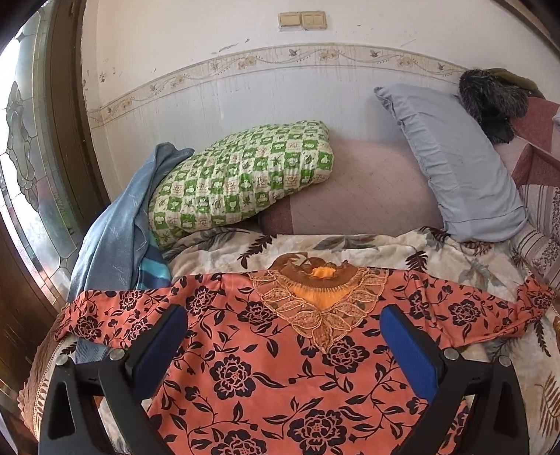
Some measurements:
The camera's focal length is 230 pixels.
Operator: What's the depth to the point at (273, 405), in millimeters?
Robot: Roughly 239mm.
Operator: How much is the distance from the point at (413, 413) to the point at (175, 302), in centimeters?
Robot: Roughly 46.1cm.
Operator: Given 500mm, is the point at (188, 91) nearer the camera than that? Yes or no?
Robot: No.
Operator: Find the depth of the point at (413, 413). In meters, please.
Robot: Roughly 0.190m.
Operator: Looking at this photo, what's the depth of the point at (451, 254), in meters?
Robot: Roughly 0.462m.
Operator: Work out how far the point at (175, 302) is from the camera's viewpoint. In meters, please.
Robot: Roughly 0.400m.
